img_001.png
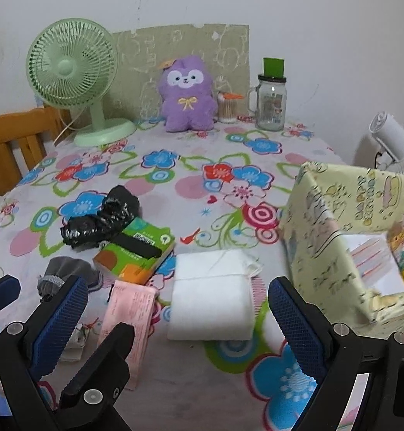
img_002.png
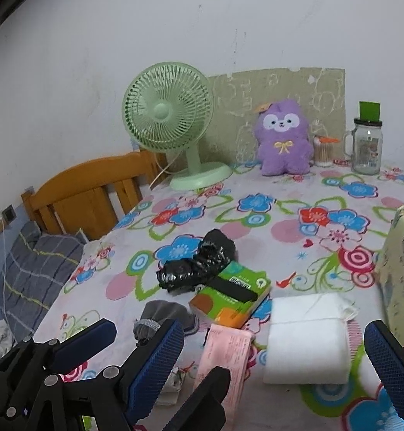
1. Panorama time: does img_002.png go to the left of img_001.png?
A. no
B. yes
B.
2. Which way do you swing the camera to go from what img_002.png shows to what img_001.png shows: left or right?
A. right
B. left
A.
